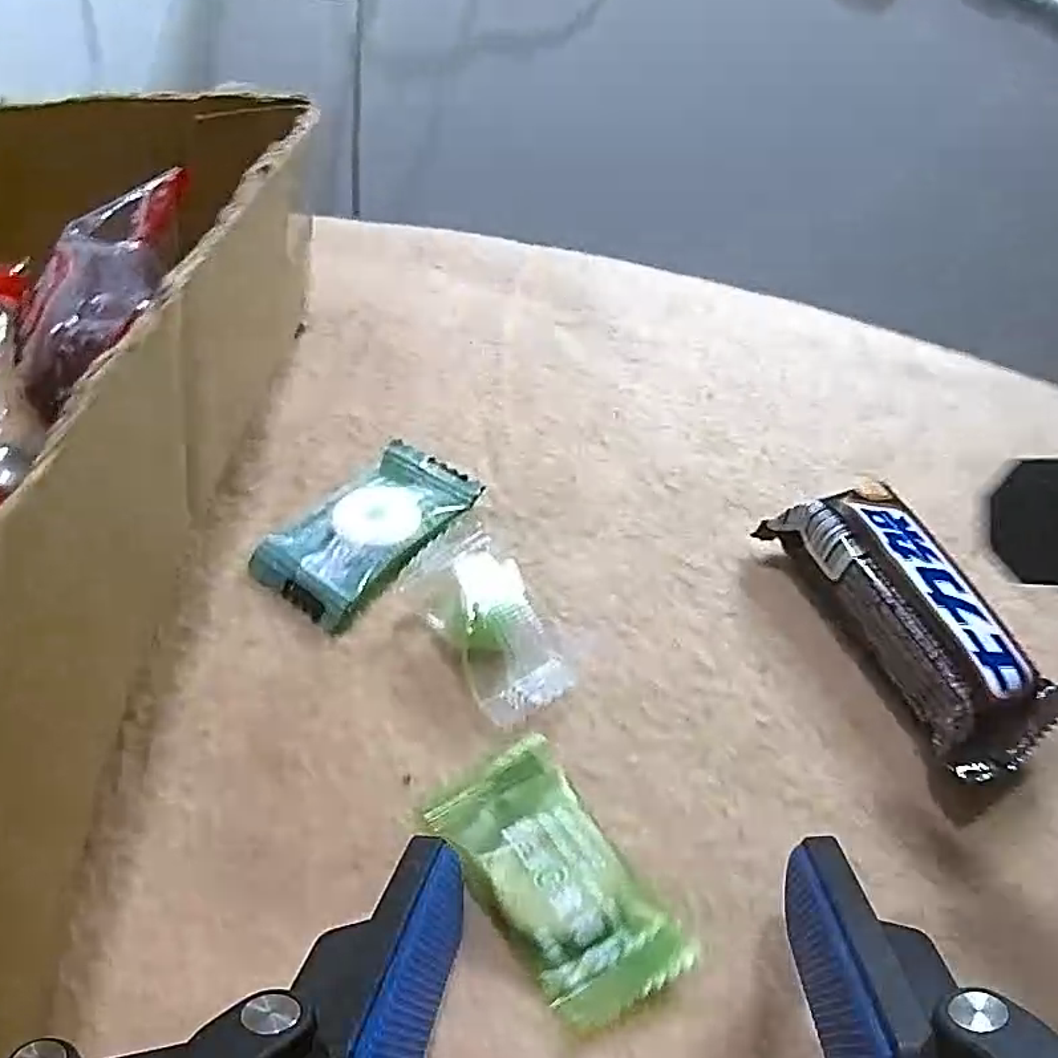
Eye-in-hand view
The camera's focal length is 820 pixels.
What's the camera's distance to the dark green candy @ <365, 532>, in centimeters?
15.5

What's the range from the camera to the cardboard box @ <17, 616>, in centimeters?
7.2

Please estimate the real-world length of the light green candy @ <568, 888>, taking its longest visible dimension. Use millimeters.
46

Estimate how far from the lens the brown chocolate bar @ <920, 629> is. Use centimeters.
15.9

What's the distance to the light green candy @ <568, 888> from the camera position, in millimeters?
122

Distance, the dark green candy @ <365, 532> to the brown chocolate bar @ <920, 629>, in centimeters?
11.3

